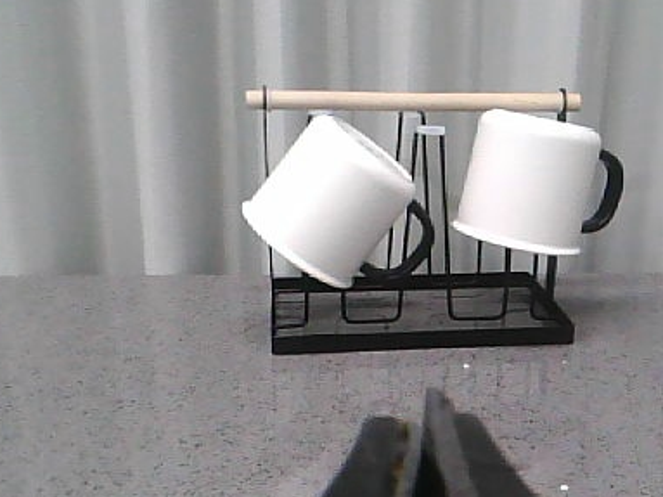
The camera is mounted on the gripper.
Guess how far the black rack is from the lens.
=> About 68.5 cm.
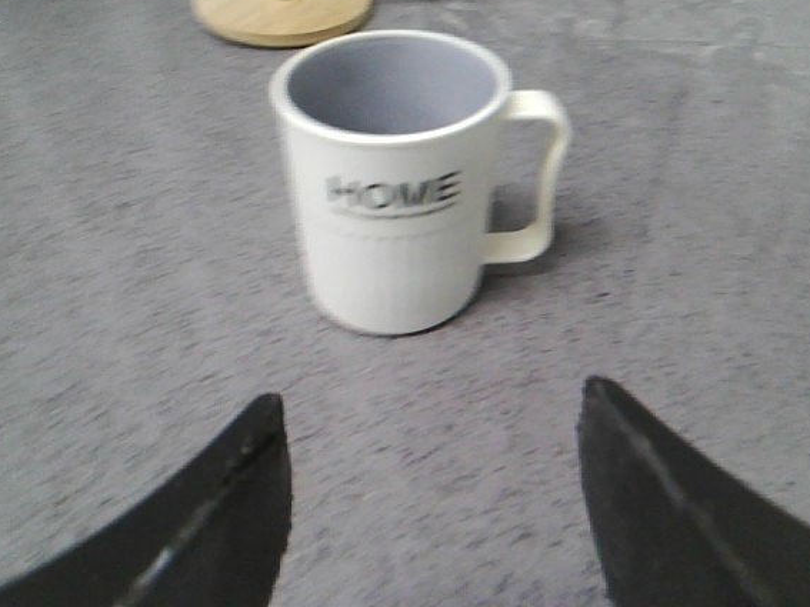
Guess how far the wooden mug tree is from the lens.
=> About 51.0 cm.
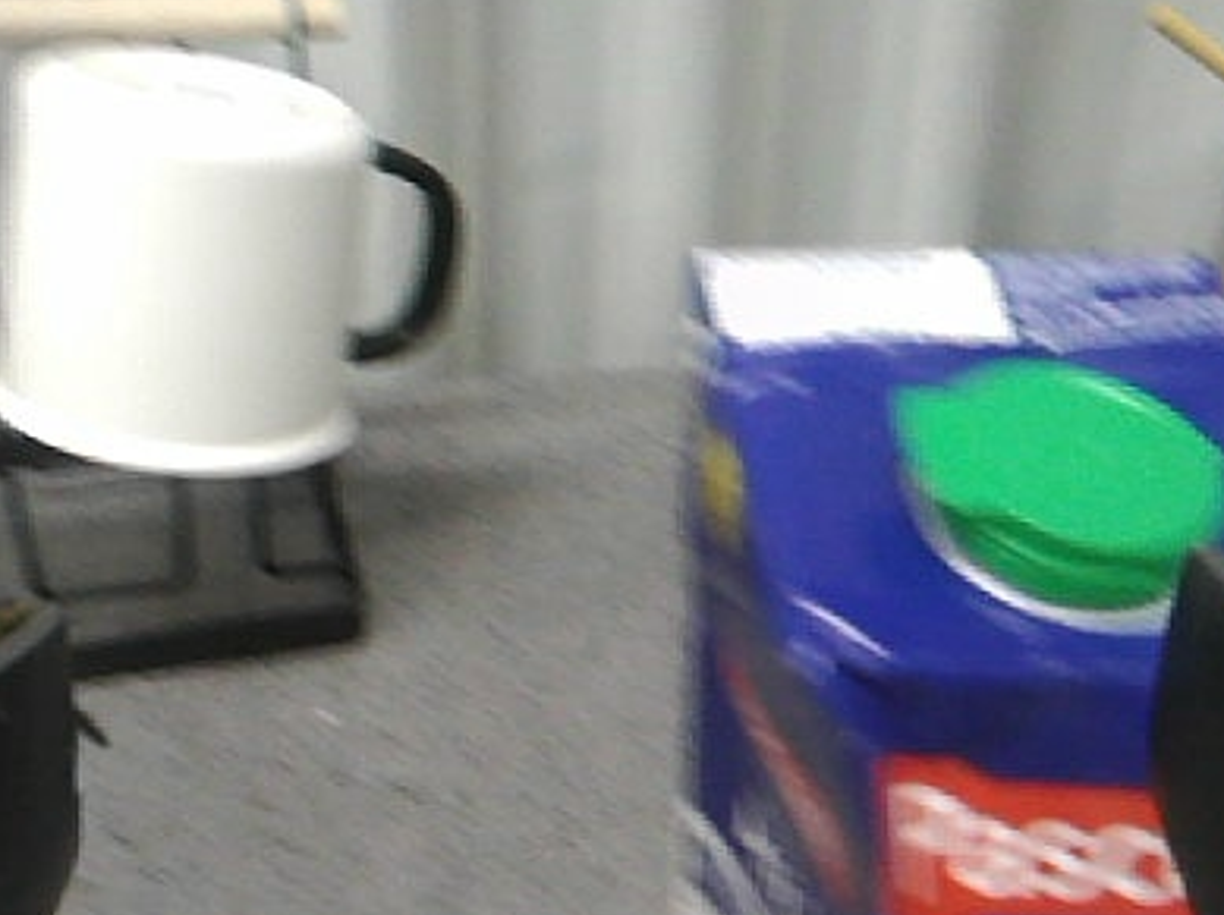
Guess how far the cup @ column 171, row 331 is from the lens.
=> About 37.2 cm.
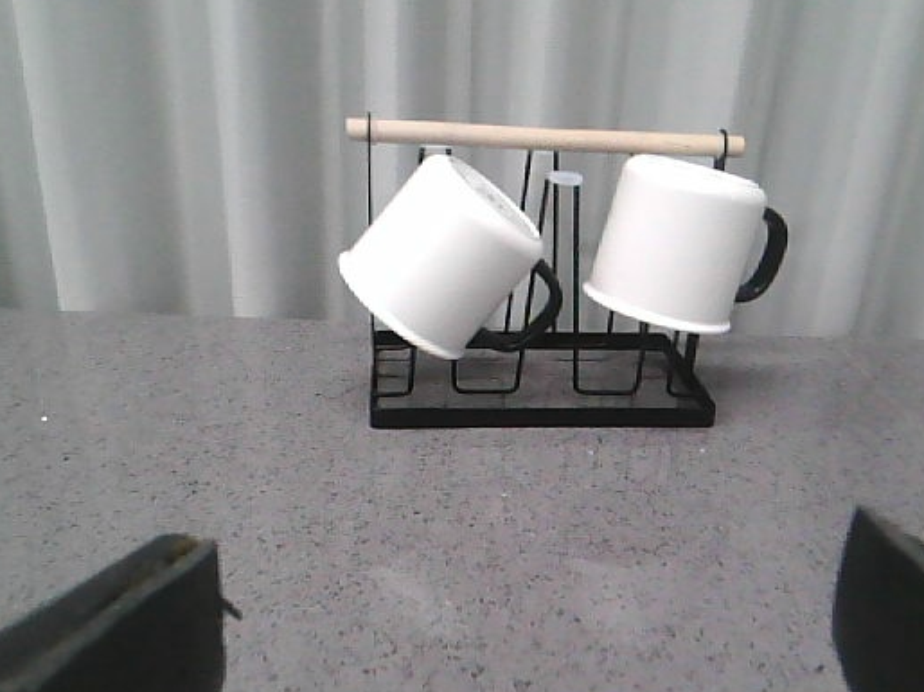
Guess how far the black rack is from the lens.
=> About 63.7 cm.
